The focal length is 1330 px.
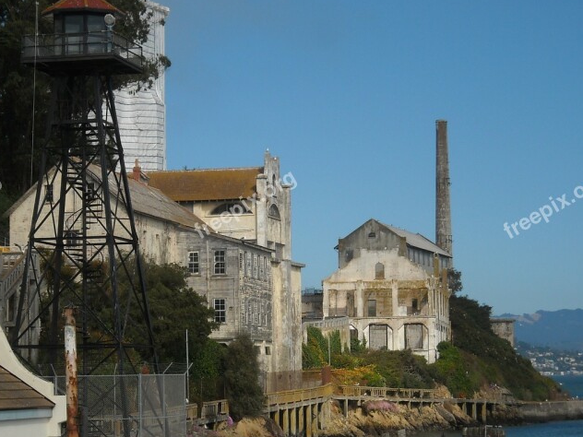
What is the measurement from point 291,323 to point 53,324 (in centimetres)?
3994

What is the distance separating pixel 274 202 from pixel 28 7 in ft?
66.1

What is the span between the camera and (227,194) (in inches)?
3114

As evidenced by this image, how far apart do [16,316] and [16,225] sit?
62.1ft

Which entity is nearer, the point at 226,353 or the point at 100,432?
the point at 100,432

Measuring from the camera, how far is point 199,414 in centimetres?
5646

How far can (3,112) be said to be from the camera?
2697 inches

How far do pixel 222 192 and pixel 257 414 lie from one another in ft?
64.7

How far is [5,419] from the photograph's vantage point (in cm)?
2203

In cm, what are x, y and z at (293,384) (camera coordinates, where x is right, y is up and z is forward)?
(13, -969, 7746)

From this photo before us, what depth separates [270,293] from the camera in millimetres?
75132

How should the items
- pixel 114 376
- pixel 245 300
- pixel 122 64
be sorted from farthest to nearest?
1. pixel 245 300
2. pixel 122 64
3. pixel 114 376

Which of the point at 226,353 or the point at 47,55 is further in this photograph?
the point at 226,353

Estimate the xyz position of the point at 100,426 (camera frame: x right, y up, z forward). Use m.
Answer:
(-5.12, -5.57, 35.50)

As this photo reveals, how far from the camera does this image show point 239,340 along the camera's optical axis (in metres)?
63.4

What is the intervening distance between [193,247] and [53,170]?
368 inches

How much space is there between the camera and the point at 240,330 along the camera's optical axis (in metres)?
68.7

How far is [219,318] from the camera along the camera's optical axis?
68.8m

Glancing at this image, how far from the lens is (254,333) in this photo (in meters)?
71.3

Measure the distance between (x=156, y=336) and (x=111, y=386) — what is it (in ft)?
66.6

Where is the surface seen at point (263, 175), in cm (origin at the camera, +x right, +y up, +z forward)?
(-164, 251, 7783)

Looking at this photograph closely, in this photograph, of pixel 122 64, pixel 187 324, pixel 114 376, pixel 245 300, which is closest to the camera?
pixel 114 376

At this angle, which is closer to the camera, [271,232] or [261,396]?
[261,396]
